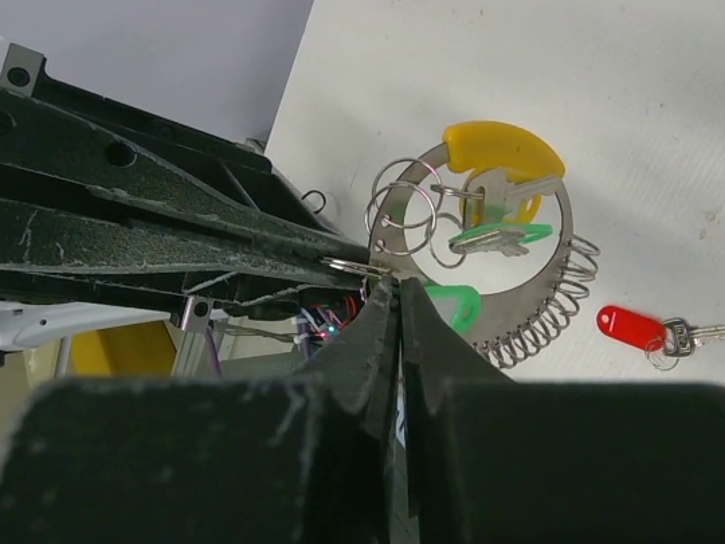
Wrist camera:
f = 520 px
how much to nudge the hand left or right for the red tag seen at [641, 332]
159 mm right
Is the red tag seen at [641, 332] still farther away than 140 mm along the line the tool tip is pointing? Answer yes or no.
no
